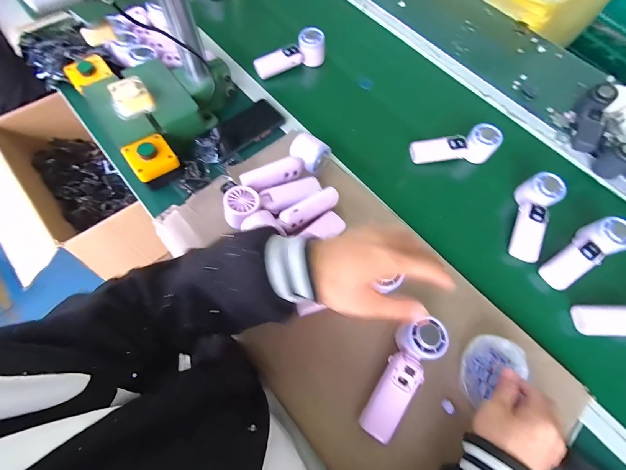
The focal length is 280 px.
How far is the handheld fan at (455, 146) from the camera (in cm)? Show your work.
Edges: (412, 162), (503, 137)
Real size ≈ 18.6 cm
Size in pixels = √((503 − 412)² + (162 − 137)²) = 94 px
Distance from the camera = focal length × real size / size in pixels = 280 × 18.6 / 94 = 55.4 cm
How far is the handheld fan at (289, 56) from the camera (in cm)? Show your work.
Edges: (253, 61), (325, 44)
Real size ≈ 16.5 cm
Size in pixels = √((325 − 253)² + (61 − 44)²) = 74 px
Distance from the camera = focal length × real size / size in pixels = 280 × 16.5 / 74 = 62.4 cm
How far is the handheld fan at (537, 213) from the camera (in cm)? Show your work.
Edges: (549, 172), (512, 256)
Real size ≈ 16.9 cm
Size in pixels = √((549 − 512)² + (256 − 172)²) = 92 px
Distance from the camera = focal length × real size / size in pixels = 280 × 16.9 / 92 = 51.4 cm
